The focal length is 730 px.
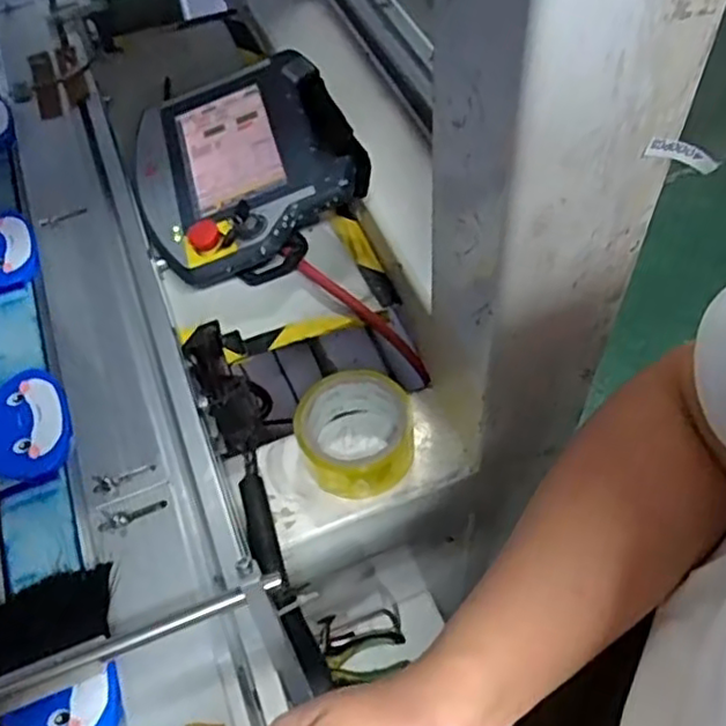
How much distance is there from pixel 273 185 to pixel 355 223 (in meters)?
0.09

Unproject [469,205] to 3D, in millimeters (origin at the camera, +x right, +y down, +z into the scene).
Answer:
(61, -90, 417)

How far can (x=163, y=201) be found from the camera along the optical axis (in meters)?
0.68

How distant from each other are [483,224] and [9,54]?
0.69 metres

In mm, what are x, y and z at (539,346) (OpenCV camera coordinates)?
(116, -11, 477)

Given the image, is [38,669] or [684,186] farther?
[684,186]

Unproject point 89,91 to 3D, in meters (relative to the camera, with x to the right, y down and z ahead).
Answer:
(-0.293, -0.291, 0.781)

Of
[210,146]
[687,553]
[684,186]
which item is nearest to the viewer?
[687,553]

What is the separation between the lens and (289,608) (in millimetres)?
545

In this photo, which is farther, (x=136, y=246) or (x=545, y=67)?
(x=136, y=246)

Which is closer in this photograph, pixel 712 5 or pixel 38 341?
pixel 712 5

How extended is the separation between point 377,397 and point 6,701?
1.131ft

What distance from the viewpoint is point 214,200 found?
65.9 cm

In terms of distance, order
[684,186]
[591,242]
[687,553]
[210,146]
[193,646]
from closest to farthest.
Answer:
[687,553], [591,242], [193,646], [210,146], [684,186]

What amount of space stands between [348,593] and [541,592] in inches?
19.57

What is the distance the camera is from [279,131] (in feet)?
2.24

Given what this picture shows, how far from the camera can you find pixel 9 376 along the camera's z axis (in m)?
0.59

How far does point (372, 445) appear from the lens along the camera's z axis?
2.056 ft

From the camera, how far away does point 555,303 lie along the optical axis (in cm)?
44.6

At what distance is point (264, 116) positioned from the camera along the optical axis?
68.8cm

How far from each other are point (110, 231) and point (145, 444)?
235 mm

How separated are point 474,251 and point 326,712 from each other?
26.5 centimetres

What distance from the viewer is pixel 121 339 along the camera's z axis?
1.945 ft
